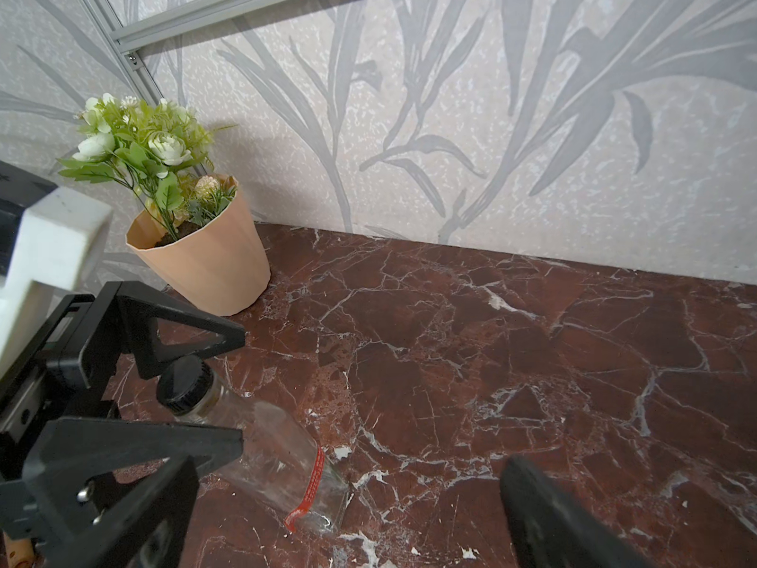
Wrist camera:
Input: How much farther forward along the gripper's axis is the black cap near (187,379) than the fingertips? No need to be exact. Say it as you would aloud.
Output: seven centimetres
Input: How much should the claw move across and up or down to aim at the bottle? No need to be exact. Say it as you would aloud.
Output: left by five centimetres, then down by twelve centimetres
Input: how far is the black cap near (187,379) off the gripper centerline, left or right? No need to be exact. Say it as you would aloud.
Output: left by nine centimetres
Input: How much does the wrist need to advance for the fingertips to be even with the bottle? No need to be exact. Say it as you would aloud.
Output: eight centimetres
